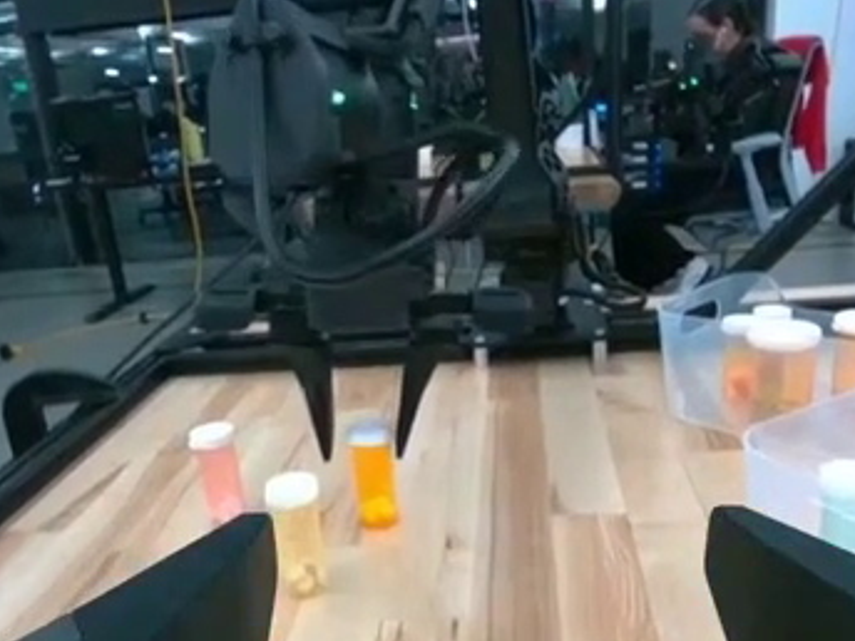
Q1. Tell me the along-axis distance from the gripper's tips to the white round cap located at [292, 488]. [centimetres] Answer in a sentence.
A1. Along the tool axis, the white round cap located at [292, 488] sits beyond the tool tip by 27.4cm.

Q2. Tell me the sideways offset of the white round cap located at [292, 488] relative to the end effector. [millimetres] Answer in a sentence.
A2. To line the gripper up with the white round cap located at [292, 488], it needs to move 73mm left.

